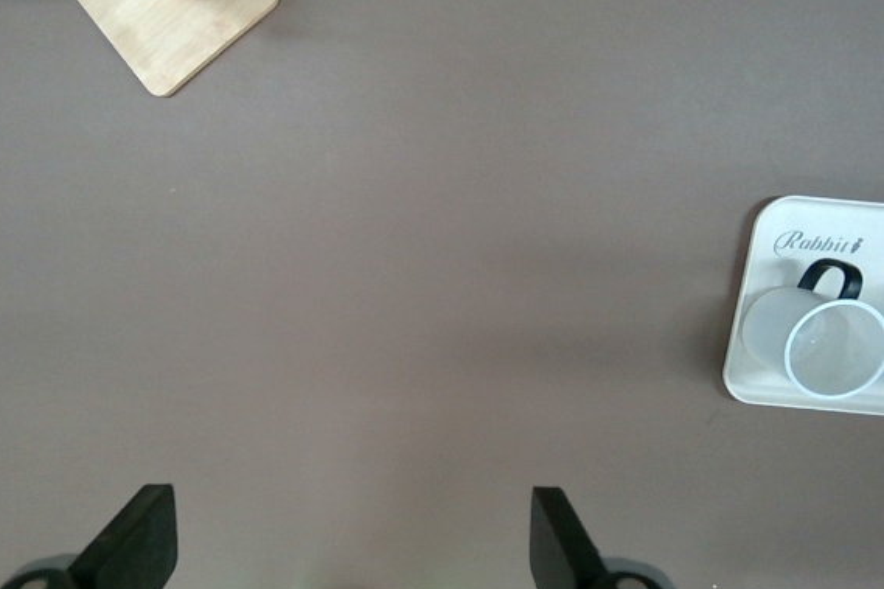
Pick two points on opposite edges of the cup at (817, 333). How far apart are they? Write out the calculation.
True size: about 11.3 cm
Endpoints: (788, 287), (855, 394)
Size in the image = sqrt((855 - 788)^2 + (394 - 287)^2) = 126 px
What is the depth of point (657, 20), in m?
0.57
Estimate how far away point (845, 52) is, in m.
0.57
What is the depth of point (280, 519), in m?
0.69
